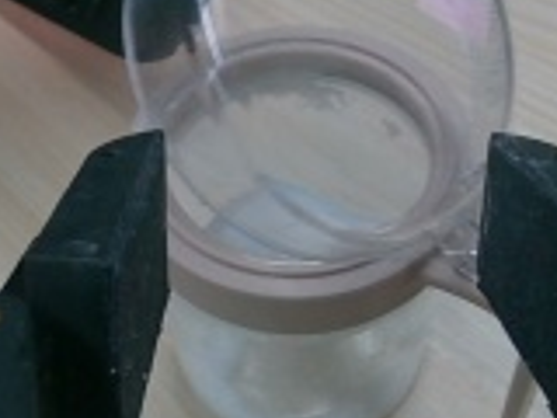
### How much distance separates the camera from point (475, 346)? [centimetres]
Seen from the camera, point (475, 346) lies at a depth of 24.4 centimetres.

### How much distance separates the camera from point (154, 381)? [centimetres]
Seen from the camera, point (154, 381) lies at a depth of 23.9 centimetres.

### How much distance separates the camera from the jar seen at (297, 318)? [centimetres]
Seen from the camera, the jar seen at (297, 318) lies at a depth of 15.9 centimetres.

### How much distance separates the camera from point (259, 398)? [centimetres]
Seen from the camera, point (259, 398) lies at a depth of 22.0 centimetres.

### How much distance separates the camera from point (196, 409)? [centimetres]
Seen from the camera, point (196, 409) lies at a depth of 23.4 centimetres.

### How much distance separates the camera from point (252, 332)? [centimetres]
Seen from the camera, point (252, 332) lies at a depth of 17.1 centimetres.

